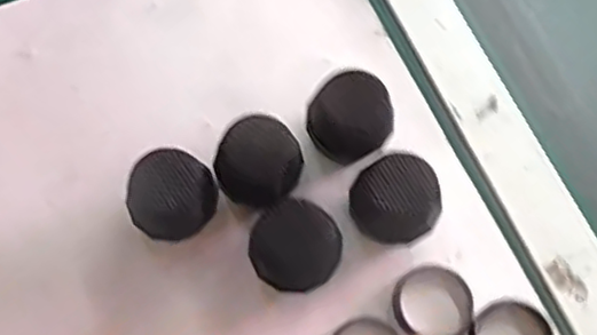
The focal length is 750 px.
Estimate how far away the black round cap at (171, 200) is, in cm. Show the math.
Edge pixels: (171, 147), (172, 241)
Actual size ≈ 5.2 cm
Size in the image = √((172 - 171)² + (241 - 147)²) = 94 px
Depth = focal length × actual size / size in the image = 750 × 5.2 / 94 = 41.5 cm
